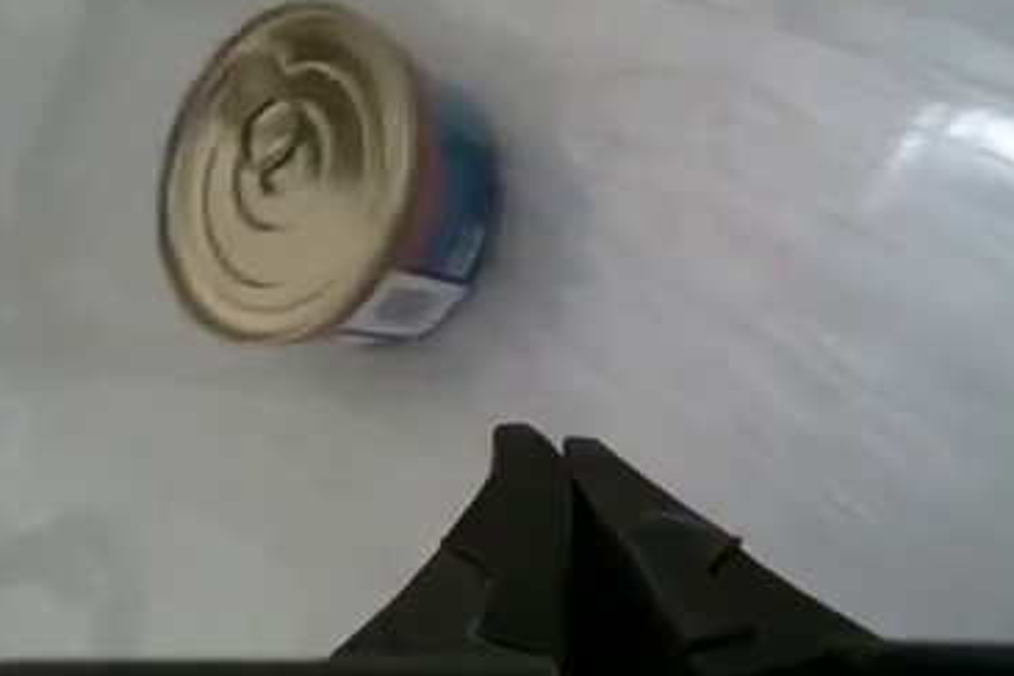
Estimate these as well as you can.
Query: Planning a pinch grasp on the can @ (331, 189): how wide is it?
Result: 9.1 cm
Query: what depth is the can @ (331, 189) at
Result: 21.5 cm
